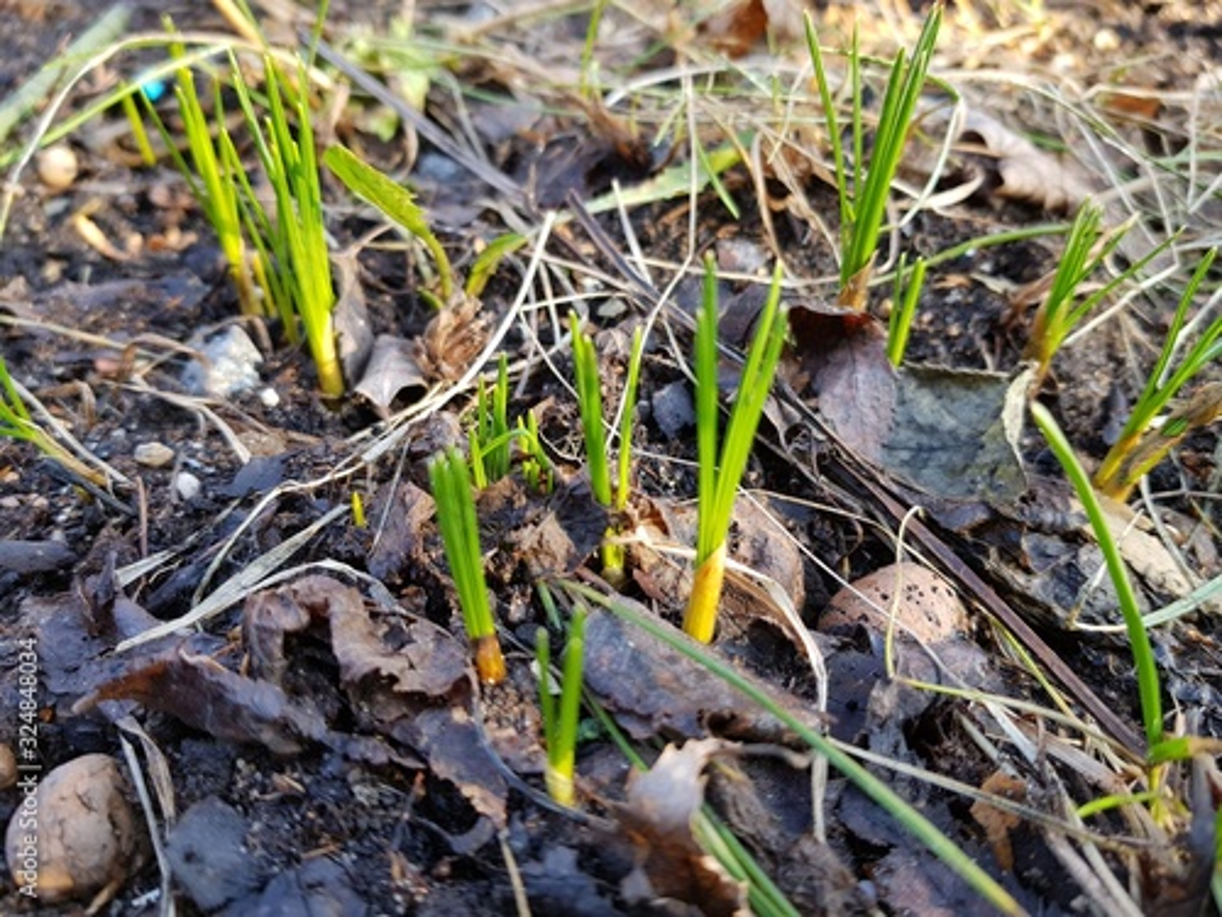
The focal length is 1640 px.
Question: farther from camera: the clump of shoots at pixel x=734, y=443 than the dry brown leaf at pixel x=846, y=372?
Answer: No

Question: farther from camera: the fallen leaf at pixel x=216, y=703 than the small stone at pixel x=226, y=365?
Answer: No

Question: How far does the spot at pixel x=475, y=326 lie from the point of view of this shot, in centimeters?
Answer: Around 41 cm

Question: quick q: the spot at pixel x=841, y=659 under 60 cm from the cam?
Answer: Yes

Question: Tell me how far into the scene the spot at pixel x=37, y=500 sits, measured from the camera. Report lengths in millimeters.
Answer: Around 380 mm

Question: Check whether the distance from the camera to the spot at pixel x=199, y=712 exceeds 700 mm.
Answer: No

